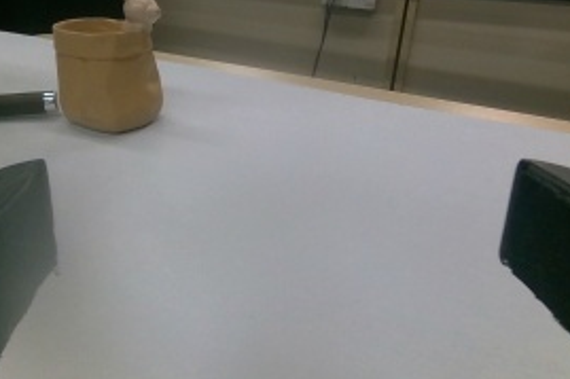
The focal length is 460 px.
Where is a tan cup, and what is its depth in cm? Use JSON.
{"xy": [109, 77], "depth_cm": 34.4}
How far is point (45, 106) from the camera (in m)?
0.386
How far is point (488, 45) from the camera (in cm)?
135.9
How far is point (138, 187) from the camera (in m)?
0.291
